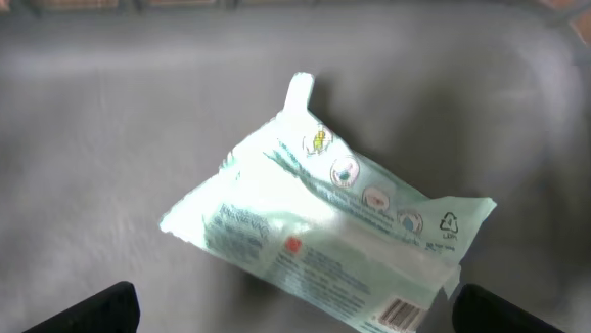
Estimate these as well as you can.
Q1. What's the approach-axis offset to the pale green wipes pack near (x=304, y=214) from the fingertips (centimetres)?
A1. 3.5

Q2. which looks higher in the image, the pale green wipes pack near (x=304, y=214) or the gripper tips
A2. the pale green wipes pack near (x=304, y=214)

